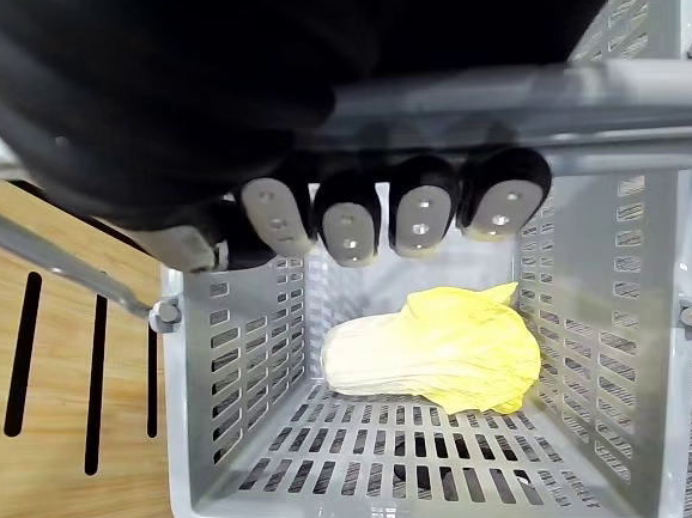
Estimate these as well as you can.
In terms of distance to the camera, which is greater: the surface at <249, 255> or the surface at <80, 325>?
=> the surface at <80, 325>
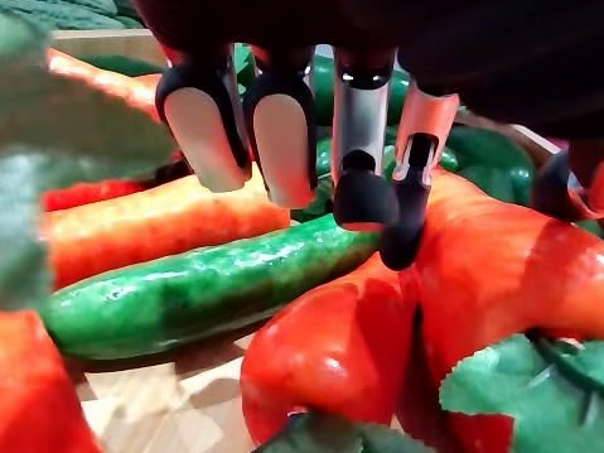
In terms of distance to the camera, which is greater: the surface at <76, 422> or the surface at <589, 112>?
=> the surface at <76, 422>
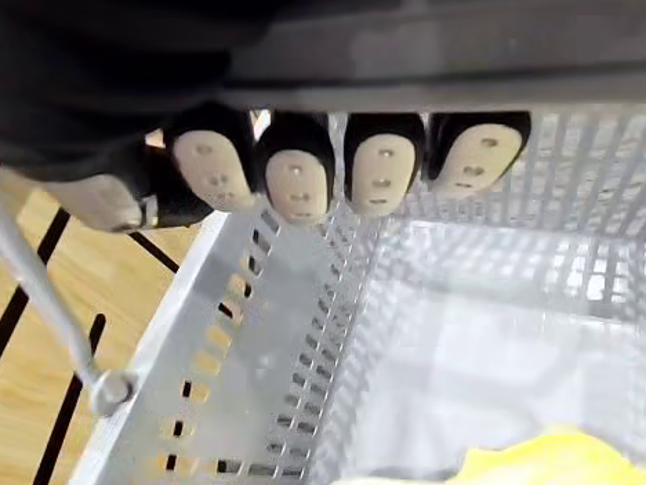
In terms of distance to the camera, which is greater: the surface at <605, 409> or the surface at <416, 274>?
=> the surface at <416, 274>
